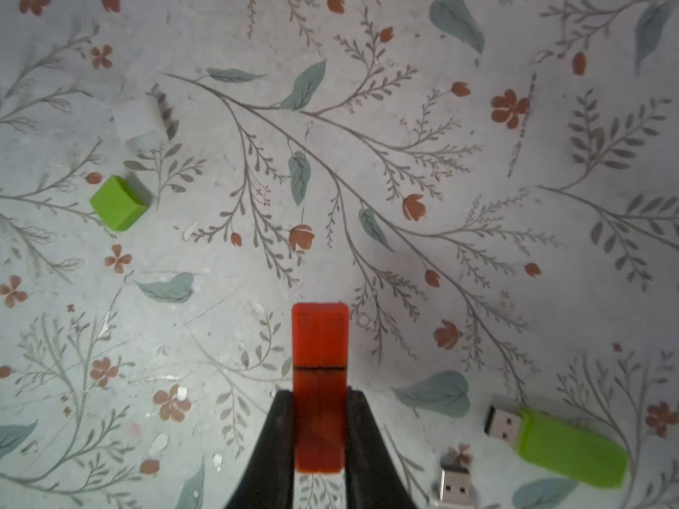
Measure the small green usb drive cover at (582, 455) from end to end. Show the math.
Actual size ≈ 4.6 cm
Endpoints: (519, 432), (625, 471)
Apparent size = √((625 − 519)² + (471 − 432)²) = 113 px
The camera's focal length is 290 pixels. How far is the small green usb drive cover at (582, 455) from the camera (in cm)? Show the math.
Distance = focal length × actual size ÷ apparent size = 290 × 4.6 ÷ 113 = 11.8 cm
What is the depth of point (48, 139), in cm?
14.4
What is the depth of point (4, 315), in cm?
14.1
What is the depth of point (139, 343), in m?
0.138
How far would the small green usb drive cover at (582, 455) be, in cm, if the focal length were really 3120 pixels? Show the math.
Distance = focal length × actual size ÷ apparent size = 3120 × 4.6 ÷ 113 = 127.0 cm
